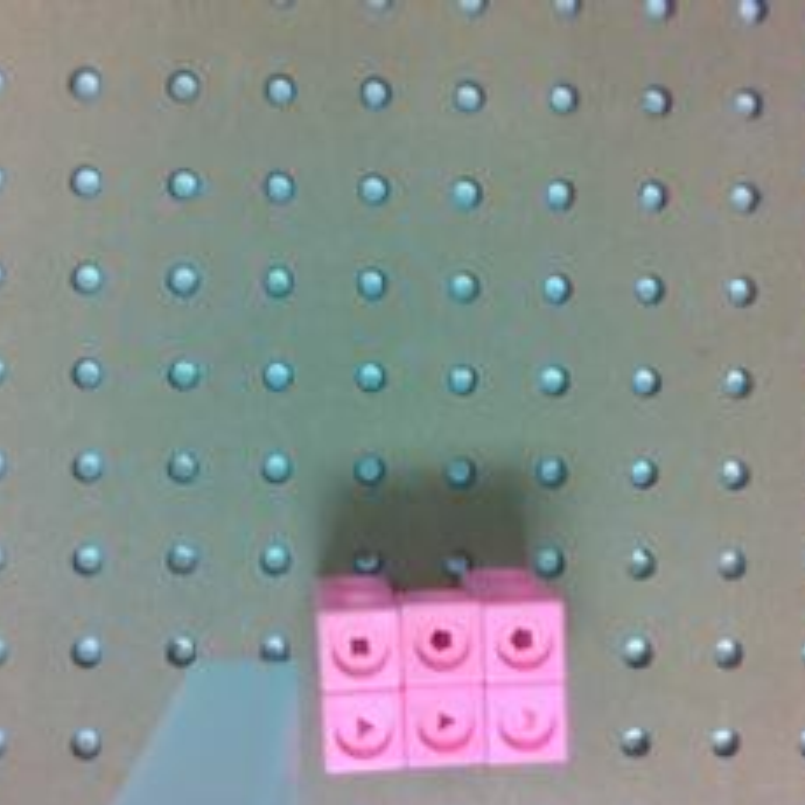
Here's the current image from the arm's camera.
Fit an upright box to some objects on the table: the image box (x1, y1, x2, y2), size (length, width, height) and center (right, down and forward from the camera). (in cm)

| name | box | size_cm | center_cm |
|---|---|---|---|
| pink plastic block | [315, 574, 402, 693] | [2.1, 1.9, 4.3] | [-1.3, 5.7, 27.3] |
| pink plastic block | [462, 567, 567, 686] | [2.1, 1.9, 4.3] | [2.7, 5.5, 27.7] |

